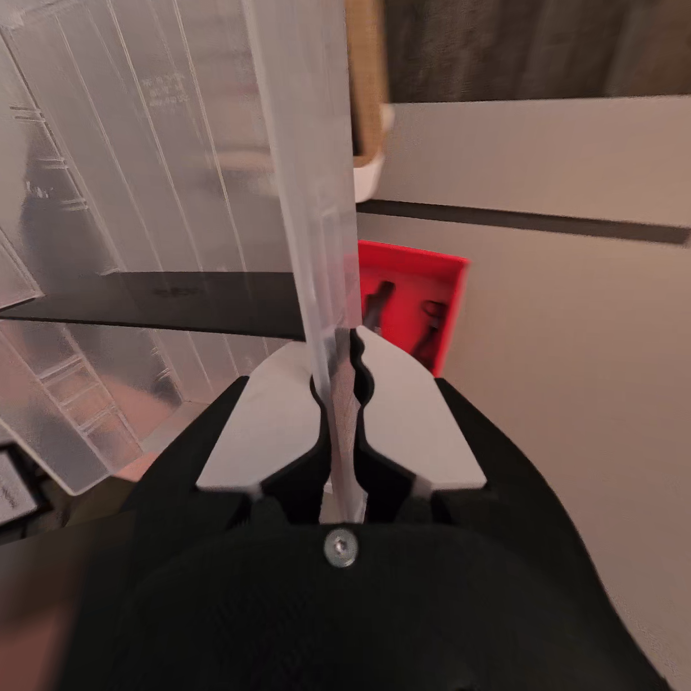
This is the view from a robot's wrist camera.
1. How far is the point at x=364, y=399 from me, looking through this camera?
About 10.2 centimetres
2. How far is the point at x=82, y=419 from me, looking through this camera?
About 21.0 centimetres
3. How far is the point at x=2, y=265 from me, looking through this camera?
About 16.4 centimetres
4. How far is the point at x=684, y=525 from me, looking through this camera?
About 36.9 centimetres
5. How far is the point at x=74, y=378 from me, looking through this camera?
About 20.3 centimetres
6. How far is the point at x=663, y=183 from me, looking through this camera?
About 37.0 centimetres
